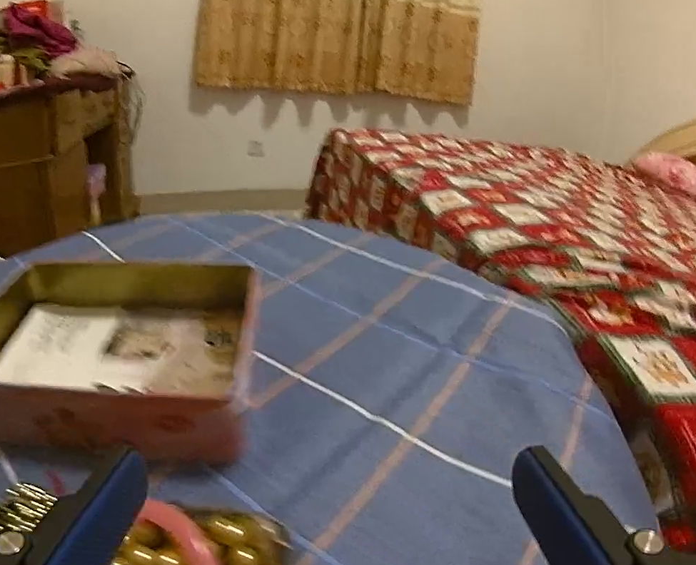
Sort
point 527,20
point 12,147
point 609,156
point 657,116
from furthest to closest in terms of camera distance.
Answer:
point 609,156, point 527,20, point 657,116, point 12,147

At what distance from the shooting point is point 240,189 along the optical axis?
2.337 metres

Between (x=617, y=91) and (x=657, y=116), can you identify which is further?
(x=617, y=91)

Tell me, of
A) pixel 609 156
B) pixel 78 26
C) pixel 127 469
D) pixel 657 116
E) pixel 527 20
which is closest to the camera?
pixel 127 469

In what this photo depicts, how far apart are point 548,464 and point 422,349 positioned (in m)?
0.229

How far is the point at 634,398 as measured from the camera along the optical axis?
1.015ft

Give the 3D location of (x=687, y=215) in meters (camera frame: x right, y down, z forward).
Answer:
(1.138, -0.254, 1.128)

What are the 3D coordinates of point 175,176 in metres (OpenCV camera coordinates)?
(-0.928, -0.593, 2.206)

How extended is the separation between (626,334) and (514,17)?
2.534 m

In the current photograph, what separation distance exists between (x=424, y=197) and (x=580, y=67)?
8.197 ft

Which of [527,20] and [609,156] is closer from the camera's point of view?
[527,20]

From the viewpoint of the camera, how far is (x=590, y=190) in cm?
105.8

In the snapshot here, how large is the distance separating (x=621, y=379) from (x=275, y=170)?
2.238m

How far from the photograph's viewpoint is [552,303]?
1.438 feet

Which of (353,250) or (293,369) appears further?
(353,250)

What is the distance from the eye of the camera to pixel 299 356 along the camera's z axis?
301 millimetres

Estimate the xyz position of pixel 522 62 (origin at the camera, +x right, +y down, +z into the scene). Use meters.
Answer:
(1.075, -1.373, 2.300)

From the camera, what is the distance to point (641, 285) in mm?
446

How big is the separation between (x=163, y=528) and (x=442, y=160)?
1.069 meters

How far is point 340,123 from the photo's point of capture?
231.0 centimetres

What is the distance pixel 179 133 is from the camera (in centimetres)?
210.1

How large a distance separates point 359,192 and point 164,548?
1066 millimetres

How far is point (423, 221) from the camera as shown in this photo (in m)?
0.755
